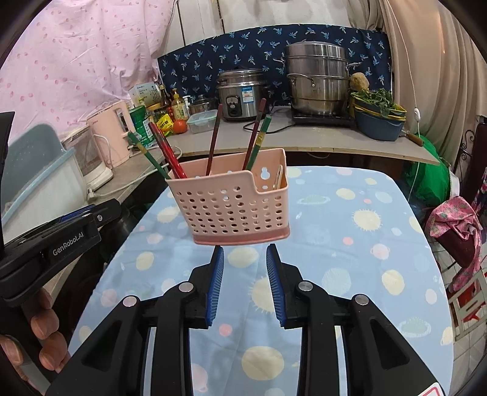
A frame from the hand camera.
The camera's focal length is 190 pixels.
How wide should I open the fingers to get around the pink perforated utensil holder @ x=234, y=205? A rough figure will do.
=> It measures about 18 cm.
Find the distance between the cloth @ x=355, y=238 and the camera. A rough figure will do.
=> It's roughly 30 cm from the lens.
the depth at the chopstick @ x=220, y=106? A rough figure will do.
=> Depth: 27 cm.
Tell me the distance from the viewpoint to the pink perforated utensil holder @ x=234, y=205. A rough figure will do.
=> 29 cm from the camera.
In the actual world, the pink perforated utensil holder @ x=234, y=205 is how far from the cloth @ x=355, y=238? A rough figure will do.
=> Looks like 23 cm.
